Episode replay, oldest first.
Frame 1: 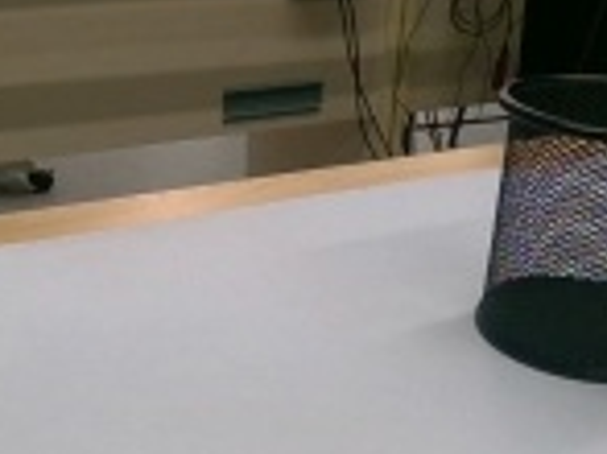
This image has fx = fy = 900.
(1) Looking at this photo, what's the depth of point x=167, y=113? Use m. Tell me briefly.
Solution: The depth is 1.60 meters.
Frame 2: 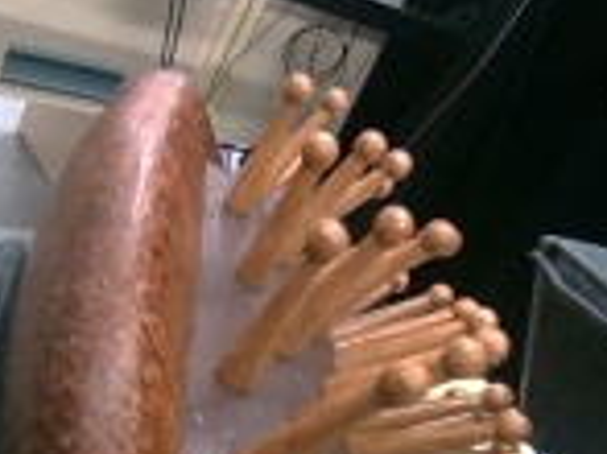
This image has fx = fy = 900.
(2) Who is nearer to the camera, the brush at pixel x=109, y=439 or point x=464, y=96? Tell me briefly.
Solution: The brush at pixel x=109, y=439 is nearer.
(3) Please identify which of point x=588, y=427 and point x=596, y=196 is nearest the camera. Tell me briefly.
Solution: It looks like point x=588, y=427 is nearer.
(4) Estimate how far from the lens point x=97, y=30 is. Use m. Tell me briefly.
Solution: 1.38 meters or so.
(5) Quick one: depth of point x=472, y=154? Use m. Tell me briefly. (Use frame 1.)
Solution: 0.67 meters or so.
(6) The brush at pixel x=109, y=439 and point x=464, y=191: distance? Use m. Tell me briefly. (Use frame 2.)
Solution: It's about 1.44 meters.
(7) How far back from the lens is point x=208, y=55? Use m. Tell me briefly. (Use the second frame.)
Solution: 1.52 meters.
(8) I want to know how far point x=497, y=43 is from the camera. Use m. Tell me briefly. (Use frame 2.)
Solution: Point x=497, y=43 sits about 1.33 meters away.
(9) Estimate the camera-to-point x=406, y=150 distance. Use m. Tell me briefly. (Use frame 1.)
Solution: The camera is 1.88 meters from point x=406, y=150.
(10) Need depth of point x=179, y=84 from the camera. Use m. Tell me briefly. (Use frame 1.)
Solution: Its depth is about 1.59 meters.
